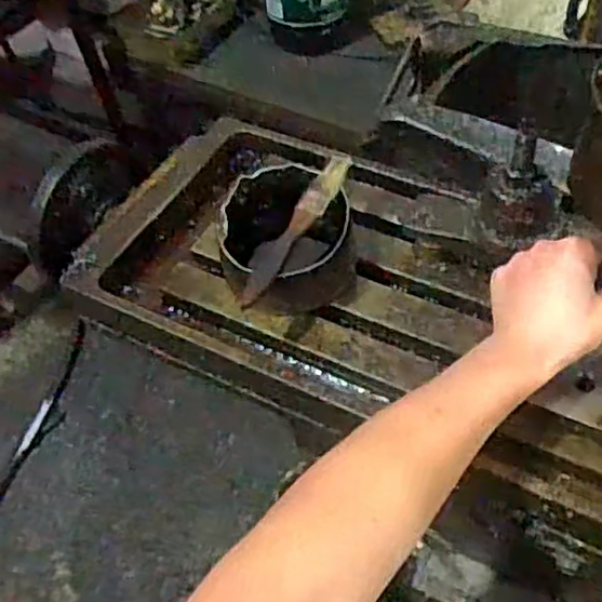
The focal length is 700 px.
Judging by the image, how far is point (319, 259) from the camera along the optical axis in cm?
52.9

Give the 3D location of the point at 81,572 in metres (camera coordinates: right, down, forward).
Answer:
(-0.393, 0.488, 1.317)

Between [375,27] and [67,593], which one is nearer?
[67,593]

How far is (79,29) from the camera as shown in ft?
5.13

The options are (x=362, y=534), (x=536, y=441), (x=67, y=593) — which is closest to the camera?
(x=362, y=534)

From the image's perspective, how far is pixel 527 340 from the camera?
1.347 feet

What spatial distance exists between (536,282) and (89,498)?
119.4 centimetres

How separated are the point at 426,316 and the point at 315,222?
0.11 m

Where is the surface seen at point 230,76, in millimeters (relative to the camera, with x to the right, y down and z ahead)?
(-164, -531, 1637)

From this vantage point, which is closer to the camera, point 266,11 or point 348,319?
point 348,319

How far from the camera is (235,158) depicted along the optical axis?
2.265 feet

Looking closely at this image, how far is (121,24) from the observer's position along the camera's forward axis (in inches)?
62.29

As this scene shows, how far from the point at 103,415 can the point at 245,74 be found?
0.82 meters

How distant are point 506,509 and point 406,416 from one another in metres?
0.28

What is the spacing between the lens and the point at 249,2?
5.058ft

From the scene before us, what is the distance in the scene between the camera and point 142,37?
1602mm

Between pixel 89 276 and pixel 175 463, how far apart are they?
37.04 inches

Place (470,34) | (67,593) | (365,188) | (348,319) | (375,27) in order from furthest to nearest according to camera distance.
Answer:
(375,27) > (67,593) > (470,34) > (365,188) > (348,319)

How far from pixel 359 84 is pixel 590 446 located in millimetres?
1200

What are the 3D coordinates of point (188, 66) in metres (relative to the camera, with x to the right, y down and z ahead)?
(-0.263, -0.555, 1.645)

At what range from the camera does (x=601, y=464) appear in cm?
44.5

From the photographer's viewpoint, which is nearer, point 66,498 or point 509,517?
point 509,517

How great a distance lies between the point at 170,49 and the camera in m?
1.62
